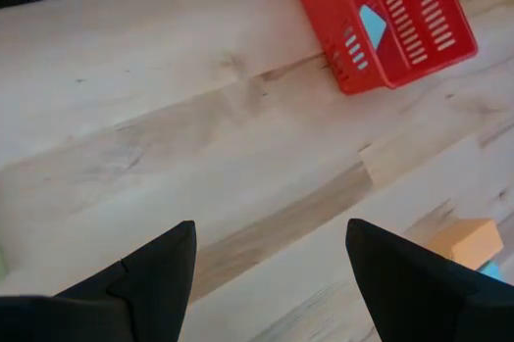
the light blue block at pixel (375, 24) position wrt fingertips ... 107 mm right, 89 mm up and 215 mm forward
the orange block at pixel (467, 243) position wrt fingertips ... 180 mm right, 87 mm down and 137 mm forward
